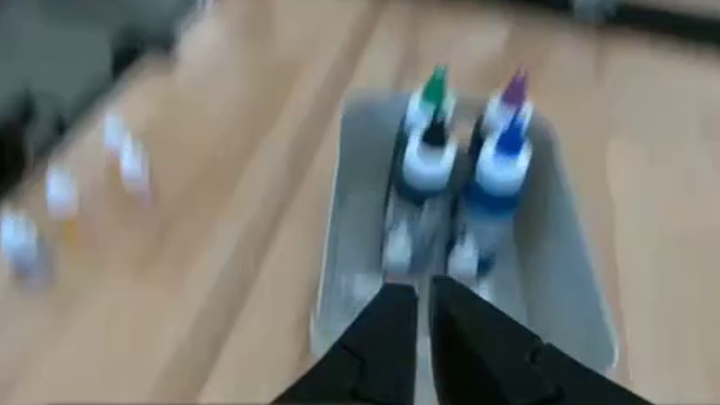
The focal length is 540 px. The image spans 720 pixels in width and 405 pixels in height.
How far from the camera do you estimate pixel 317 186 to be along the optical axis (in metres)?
0.401

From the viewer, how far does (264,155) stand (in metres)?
0.420

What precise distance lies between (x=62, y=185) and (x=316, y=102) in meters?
0.217

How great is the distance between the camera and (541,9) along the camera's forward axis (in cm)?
62.1

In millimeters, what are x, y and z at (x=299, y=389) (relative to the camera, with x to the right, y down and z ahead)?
(-7, 22, 62)

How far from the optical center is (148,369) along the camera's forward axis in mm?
295

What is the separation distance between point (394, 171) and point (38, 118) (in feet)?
0.898

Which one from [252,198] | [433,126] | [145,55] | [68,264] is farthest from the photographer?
[145,55]

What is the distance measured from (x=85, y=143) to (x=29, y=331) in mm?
162

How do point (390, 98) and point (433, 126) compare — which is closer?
point (433, 126)

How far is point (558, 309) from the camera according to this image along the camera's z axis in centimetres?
28.5

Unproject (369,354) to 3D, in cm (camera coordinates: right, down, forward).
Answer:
(0.1, 2.0, 7.0)

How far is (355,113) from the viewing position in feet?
1.144

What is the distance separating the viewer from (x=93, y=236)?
35.3 centimetres

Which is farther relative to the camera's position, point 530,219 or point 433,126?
point 530,219

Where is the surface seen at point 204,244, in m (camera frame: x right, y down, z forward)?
(-0.102, 0.028, 0.355)

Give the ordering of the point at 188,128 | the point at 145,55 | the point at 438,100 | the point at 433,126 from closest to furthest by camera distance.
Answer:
1. the point at 433,126
2. the point at 438,100
3. the point at 188,128
4. the point at 145,55

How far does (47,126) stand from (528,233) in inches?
14.18

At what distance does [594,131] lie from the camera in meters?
0.476

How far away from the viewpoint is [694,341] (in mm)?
332

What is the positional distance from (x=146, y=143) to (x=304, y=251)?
16.2 cm

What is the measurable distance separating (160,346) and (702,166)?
44.8 centimetres
